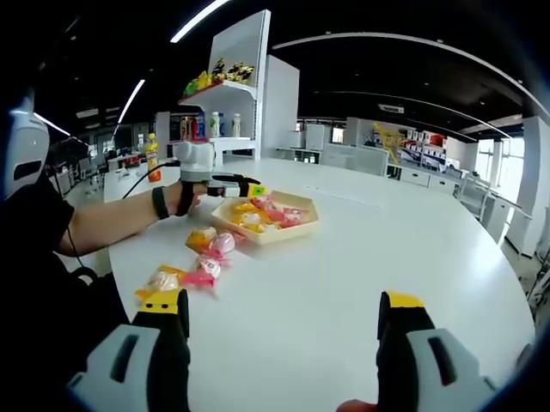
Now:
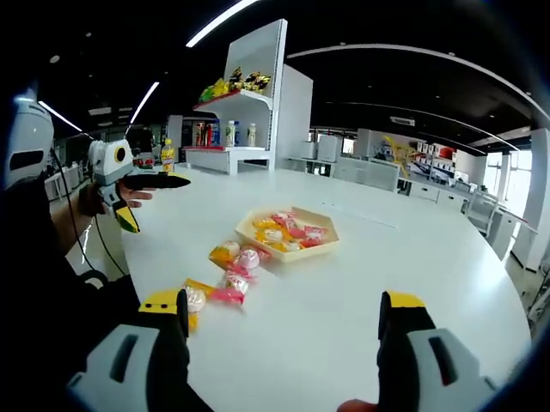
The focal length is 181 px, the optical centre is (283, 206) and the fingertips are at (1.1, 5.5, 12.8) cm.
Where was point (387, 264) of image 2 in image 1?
[371, 245]
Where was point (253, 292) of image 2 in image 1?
[226, 274]
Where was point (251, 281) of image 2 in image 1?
[224, 264]
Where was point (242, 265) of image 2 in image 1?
[217, 248]
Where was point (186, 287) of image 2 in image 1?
[159, 273]
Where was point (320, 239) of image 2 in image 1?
[300, 220]
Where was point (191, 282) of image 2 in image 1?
[164, 268]
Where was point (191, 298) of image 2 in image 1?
[163, 282]
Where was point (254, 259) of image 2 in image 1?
[229, 242]
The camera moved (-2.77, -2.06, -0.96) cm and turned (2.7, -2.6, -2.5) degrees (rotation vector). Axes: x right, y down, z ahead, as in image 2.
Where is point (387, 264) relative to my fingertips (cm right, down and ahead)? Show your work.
Same point in image 1: (371, 245)
Lens distortion: too large to triangulate
Depth ≈ 29.9 cm
Right of the camera ≈ 20.4 cm
Down from the camera ≈ 11.4 cm
From the fingertips = (right, down, depth) − fingertips = (20.4, 11.4, 29.9) − (1.1, 5.5, 12.8) = (19.3, 5.9, 17.1) cm
Between the fingers? no
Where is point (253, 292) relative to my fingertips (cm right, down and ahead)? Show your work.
Same point in image 1: (226, 274)
Lens distortion: too large to triangulate
Depth ≈ 23.0 cm
Right of the camera ≈ -4.2 cm
Down from the camera ≈ 12.0 cm
From the fingertips = (right, down, depth) − fingertips = (-4.2, 12.0, 23.0) − (1.1, 5.5, 12.8) = (-5.3, 6.5, 10.2) cm
Between the fingers? no
